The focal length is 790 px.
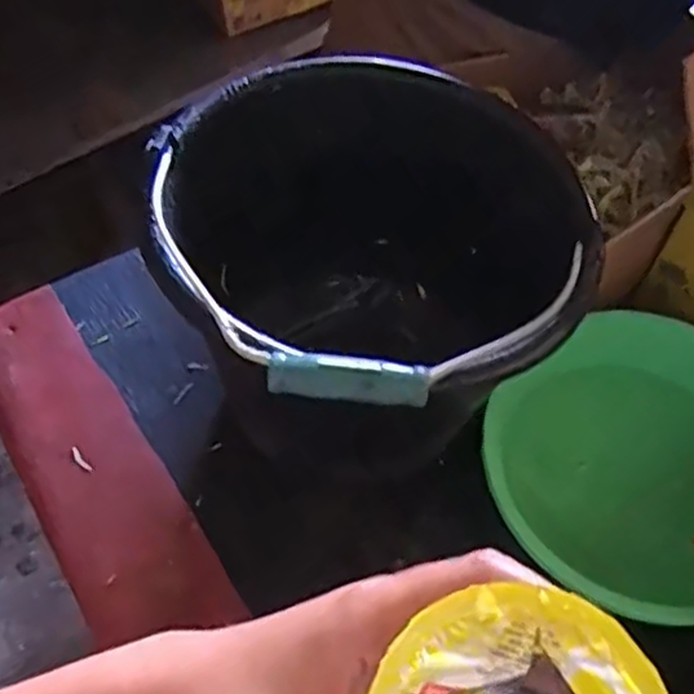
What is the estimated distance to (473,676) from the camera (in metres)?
0.203

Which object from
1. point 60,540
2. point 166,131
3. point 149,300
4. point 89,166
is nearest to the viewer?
point 166,131

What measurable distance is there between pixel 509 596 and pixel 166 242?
12.16 inches

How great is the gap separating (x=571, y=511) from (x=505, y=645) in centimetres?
44.6

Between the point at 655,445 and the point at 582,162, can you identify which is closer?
the point at 655,445

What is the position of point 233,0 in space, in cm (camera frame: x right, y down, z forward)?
(-21.1, -64.4, 147.7)

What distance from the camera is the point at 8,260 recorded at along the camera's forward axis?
142.0cm

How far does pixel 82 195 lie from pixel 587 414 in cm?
110.6

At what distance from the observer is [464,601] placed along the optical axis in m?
0.209

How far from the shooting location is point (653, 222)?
629mm

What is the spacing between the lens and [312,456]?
24.14 inches

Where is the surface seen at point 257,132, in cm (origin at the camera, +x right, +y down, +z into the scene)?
(-6.4, -15.4, 56.9)

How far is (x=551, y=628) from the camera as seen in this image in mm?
203

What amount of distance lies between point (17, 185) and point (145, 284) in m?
0.809

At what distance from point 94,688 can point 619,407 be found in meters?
0.473

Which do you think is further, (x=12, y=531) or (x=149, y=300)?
(x=12, y=531)

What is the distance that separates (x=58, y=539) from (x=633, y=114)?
696 mm

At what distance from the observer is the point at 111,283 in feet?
2.317

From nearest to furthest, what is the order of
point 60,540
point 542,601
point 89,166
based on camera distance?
point 542,601, point 60,540, point 89,166

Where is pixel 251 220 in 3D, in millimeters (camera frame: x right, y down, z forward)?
(-72, -95, 598)

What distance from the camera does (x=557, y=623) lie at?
203 mm

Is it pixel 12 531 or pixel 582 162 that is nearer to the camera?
pixel 582 162

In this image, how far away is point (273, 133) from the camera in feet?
1.880
